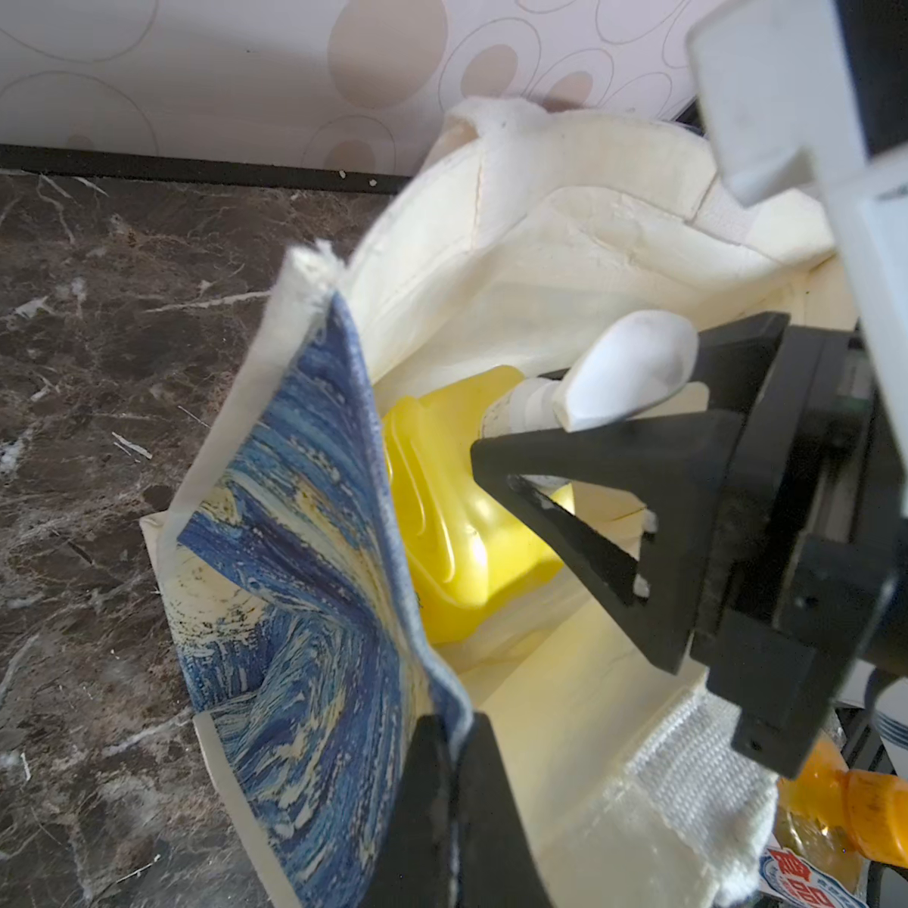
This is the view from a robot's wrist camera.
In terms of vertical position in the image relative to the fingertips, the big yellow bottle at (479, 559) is further up.
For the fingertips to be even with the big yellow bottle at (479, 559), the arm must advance 81 millimetres.
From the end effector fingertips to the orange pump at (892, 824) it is 273 millimetres.
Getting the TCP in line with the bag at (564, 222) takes 48 millimetres right and 73 millimetres up.
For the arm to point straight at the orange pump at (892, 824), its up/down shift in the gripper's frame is 163 millimetres down.
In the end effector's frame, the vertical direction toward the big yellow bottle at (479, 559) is down.
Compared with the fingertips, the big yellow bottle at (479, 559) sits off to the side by 10 millimetres right.
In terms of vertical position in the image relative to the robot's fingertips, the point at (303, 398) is further up.
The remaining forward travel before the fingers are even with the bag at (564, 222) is 169 millimetres.
